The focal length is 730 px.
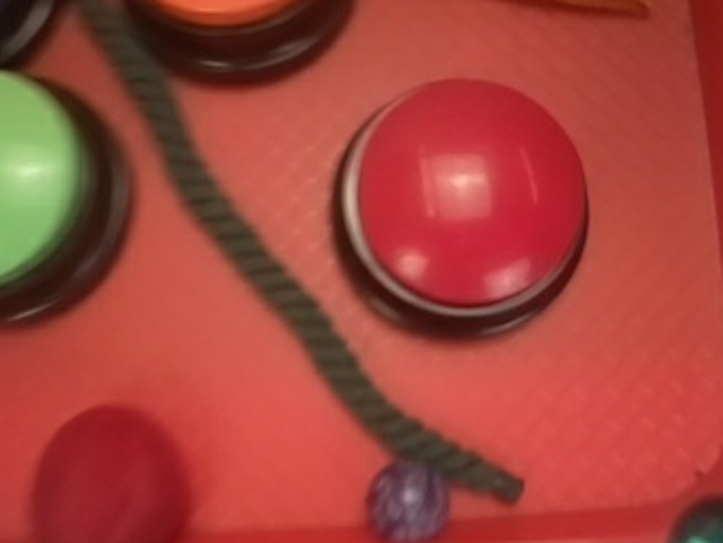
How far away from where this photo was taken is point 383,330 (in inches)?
9.73

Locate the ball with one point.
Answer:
[409, 504]

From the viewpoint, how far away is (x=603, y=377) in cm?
24.3

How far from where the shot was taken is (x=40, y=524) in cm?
21.1

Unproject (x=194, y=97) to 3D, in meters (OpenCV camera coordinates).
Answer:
(-0.060, -0.062, 0.268)

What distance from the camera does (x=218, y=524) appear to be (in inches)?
9.23

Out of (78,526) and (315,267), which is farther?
(315,267)

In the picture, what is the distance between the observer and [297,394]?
0.24m

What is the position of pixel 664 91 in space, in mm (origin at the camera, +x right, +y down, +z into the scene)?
(111, -67, 266)

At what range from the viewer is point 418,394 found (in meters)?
0.24

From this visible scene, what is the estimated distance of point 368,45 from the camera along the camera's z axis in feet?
0.89

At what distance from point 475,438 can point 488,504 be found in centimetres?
2.2

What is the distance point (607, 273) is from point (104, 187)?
0.17m

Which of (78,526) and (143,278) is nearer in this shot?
(78,526)

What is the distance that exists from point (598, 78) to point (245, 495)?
0.19m

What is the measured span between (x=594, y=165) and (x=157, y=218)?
15.5 cm

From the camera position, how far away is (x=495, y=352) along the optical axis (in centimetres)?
24.5
